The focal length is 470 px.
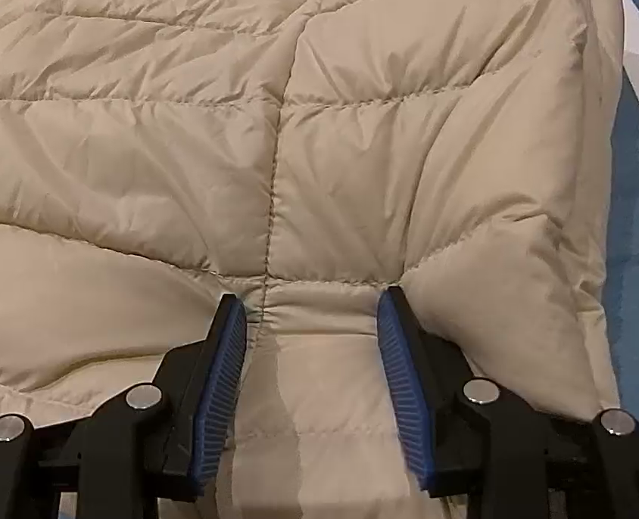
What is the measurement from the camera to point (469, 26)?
111 mm

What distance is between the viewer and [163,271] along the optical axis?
124 millimetres

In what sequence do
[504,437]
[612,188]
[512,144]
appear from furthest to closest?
[612,188], [512,144], [504,437]

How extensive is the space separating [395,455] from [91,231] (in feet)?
0.332

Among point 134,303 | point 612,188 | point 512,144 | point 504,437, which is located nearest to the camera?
point 504,437

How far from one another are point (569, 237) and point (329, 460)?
0.073 m

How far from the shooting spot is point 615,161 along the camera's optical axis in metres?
0.145

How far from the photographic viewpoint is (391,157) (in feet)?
0.392

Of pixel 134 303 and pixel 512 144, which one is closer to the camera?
pixel 512 144

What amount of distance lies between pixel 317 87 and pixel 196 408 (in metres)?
0.097

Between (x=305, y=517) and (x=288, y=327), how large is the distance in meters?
0.052

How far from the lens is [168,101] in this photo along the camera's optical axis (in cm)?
13.5

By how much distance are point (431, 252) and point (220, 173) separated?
62 millimetres

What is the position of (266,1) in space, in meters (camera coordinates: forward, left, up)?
(0.154, 0.020, 0.095)

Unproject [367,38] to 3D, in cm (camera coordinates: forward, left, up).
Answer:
(12.8, -1.5, 6.5)

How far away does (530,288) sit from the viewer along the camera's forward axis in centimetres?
8.5

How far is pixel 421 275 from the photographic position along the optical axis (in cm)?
10.7

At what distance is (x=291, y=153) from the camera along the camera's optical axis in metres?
0.129

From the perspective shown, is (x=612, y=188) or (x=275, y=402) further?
(x=612, y=188)

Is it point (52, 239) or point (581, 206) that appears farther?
point (52, 239)

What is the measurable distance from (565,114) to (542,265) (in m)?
0.036

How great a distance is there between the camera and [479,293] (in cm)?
9.1

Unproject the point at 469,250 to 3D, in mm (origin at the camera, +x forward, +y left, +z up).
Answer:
(94, -31, 1)
